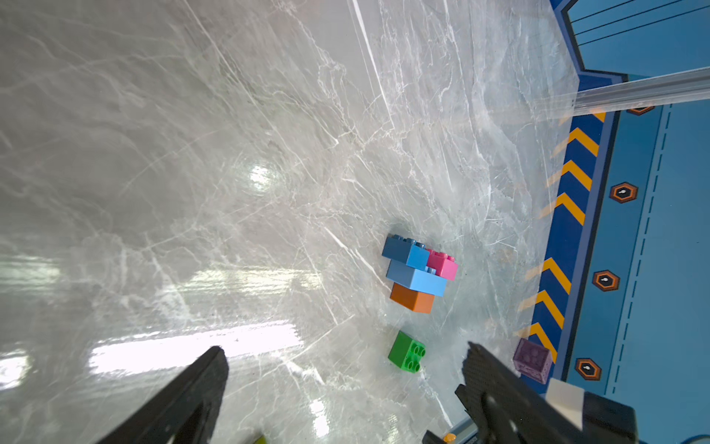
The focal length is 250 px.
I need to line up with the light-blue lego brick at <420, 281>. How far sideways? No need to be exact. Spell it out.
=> seven centimetres right
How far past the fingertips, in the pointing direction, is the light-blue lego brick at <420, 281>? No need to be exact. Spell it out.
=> thirteen centimetres
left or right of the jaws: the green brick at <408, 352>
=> right
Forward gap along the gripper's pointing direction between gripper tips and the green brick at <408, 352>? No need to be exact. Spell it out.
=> twelve centimetres
